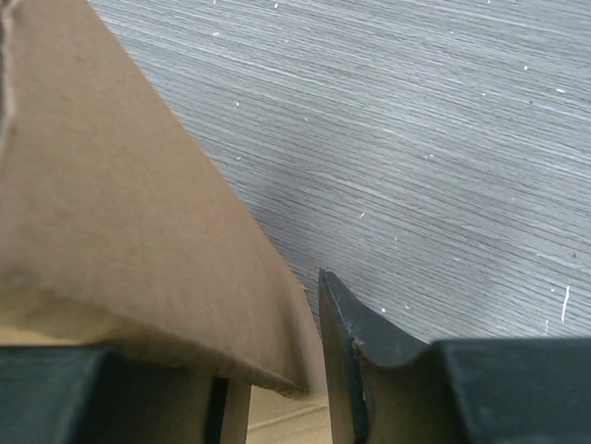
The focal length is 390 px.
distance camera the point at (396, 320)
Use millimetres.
194 mm.
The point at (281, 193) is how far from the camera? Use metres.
0.219 m.
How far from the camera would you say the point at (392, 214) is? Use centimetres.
20.6 cm.
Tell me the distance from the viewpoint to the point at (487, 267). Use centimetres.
19.2 cm.
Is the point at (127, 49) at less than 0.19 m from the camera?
No.
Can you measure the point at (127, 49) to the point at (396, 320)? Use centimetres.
24.4 cm.
